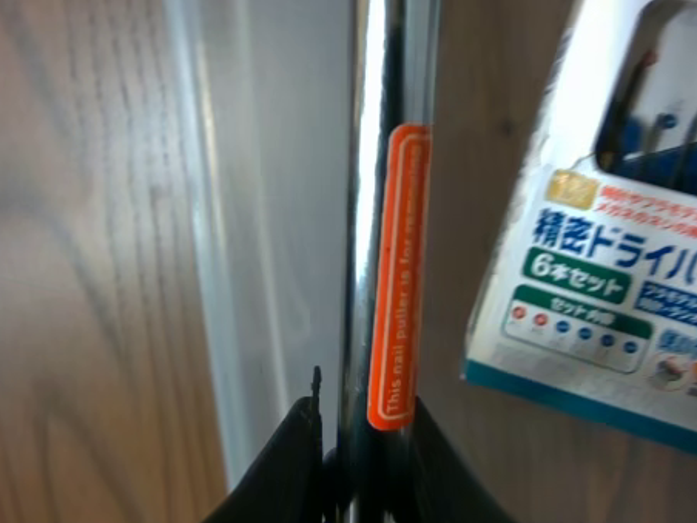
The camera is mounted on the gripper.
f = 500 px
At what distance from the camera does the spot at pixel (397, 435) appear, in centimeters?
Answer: It's roughly 7.2 cm from the lens.
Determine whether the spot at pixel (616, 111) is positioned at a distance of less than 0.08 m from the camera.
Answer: No.
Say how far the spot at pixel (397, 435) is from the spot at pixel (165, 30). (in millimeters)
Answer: Just about 172 mm.
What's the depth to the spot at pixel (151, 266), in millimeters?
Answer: Depth: 204 mm.
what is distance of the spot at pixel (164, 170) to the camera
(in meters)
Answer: 0.194 m or so.
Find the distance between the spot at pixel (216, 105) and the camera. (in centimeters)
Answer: It's 18.3 cm away.
